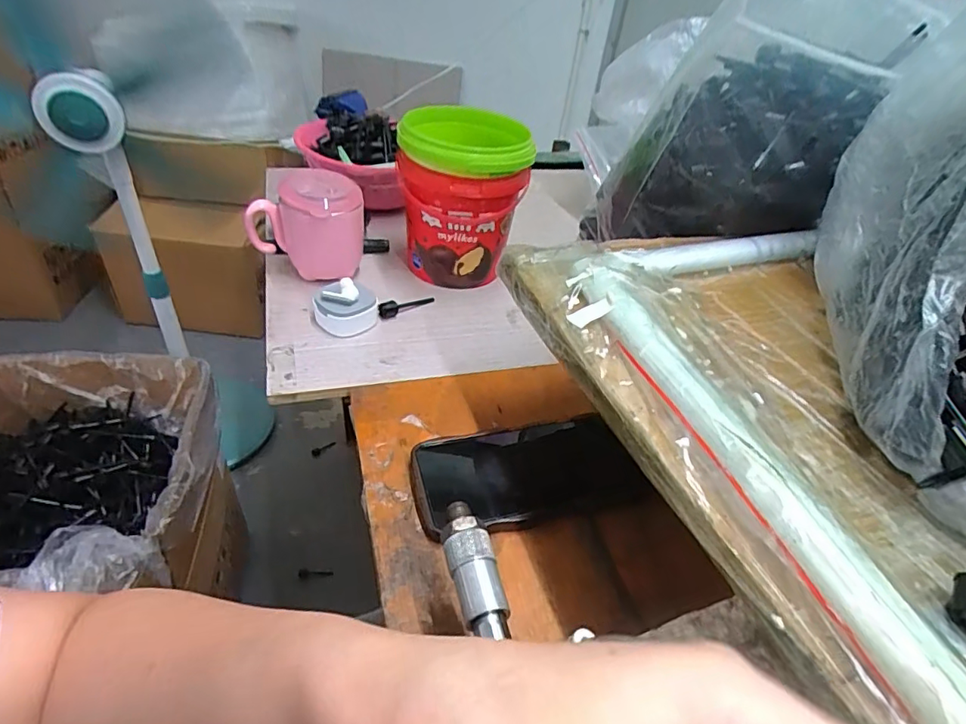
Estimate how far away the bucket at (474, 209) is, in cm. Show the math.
Edge pixels: (465, 105), (465, 289)
Actual size ≈ 20.0 cm
Size in pixels = 289 − 105 = 184 px
Focal length ≈ 530 px
Depth = focal length × actual size ÷ size in pixels = 530 × 20.0 ÷ 184 = 57.6 cm
